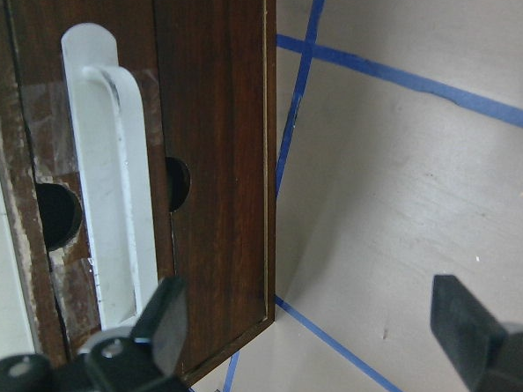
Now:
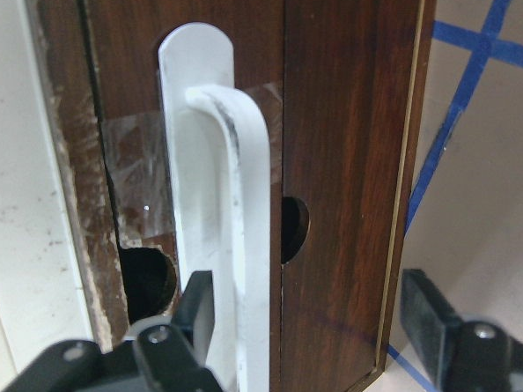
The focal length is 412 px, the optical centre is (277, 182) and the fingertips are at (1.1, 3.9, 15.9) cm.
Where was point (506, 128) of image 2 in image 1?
[329, 106]
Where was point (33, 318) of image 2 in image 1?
out of view
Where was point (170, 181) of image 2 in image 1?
[73, 133]
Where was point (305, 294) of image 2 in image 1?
[193, 240]
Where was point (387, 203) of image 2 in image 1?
[257, 170]
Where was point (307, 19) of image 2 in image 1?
[173, 27]
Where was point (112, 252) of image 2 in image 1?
[29, 183]
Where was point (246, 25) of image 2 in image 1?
[125, 27]
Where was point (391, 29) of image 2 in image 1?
[242, 38]
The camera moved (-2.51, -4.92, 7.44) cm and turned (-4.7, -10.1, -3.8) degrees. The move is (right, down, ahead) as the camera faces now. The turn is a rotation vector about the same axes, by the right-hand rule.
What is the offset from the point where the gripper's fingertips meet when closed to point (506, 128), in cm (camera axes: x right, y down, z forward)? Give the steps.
Match in image 1: (329, 106)
Lens distortion: small
Corrected for the turn = (329, 106) rotated by (4.7, 10.1, 3.8) degrees = (414, 73)
Disparity in x = 414 - 506 = -92 px
Pixels from centre = 414 - 277 = 137 px
Depth = (focal length * move right - pixels from centre * move ahead) / disparity = (412 * (-2.51) - 137 * 7.44) / (-92) = (-1034.12 - 1019.28) / (-92) = -2053.4 / (-92) = 22.3 cm
Right of the camera = (x - centre x) * depth / focal length = (506 - 277) * 22.3 / 412 = 12.4 cm
Down from the camera = (y - centre y) * depth / focal length = (128 - 182) * 22.3 / 412 = -2.9 cm
Offset = (right, down, depth) - fingertips = (12.4, -2.9, 22.3) - (1.1, 3.9, 15.9) = (11.3, -6.8, 6.4) cm
Would the fingertips close on that exact spot? no
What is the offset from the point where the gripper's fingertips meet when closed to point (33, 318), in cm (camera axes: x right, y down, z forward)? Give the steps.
Match in image 1: out of view, so can't triangulate
Depth by eye ~ 14.5 cm
Right of the camera = (x - centre x) * depth / focal length = (33 - 277) * 14.5 / 412 = -8.6 cm
Down from the camera = (y - centre y) * depth / focal length = (318 - 182) * 14.5 / 412 = 4.8 cm
Offset = (right, down, depth) - fingertips = (-8.6, 4.8, 14.5) - (1.1, 3.9, 15.9) = (-9.7, 0.9, -1.4) cm
Would the fingertips close on that exact spot? no
